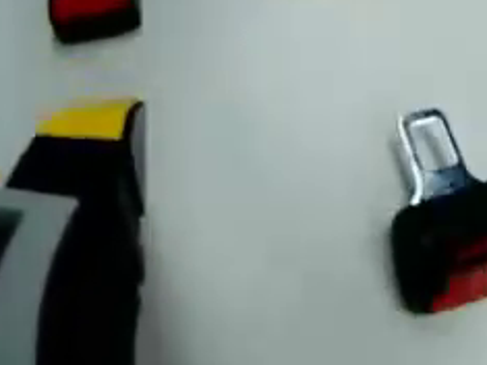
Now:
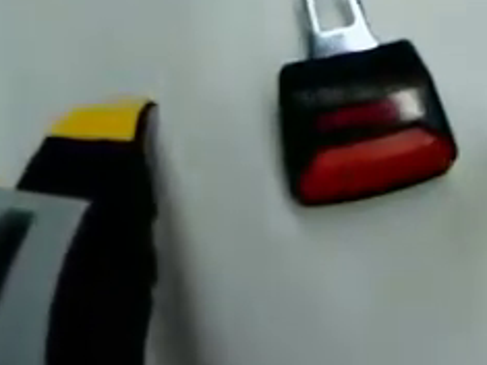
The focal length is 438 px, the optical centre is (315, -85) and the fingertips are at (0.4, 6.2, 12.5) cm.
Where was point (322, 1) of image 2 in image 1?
[421, 140]
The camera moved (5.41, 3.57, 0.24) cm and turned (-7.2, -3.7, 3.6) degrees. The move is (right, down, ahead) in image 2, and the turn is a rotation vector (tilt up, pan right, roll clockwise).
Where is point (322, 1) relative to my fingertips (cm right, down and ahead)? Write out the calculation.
Match in image 1: (421, 140)
Lens distortion: too large to triangulate
Depth by eye ≈ 17.2 cm
Right of the camera = (x - centre x) × depth / focal length = (322 - 315) × 17.2 / 438 = 0.3 cm
Down from the camera = (y - centre y) × depth / focal length = (1 - (-85)) × 17.2 / 438 = 3.4 cm
From the fingertips = (right, down, depth) - fingertips = (0.3, 3.4, 17.2) - (0.4, 6.2, 12.5) = (-0.1, -2.8, 4.7) cm
If I closed now, would that point be between the fingertips? no
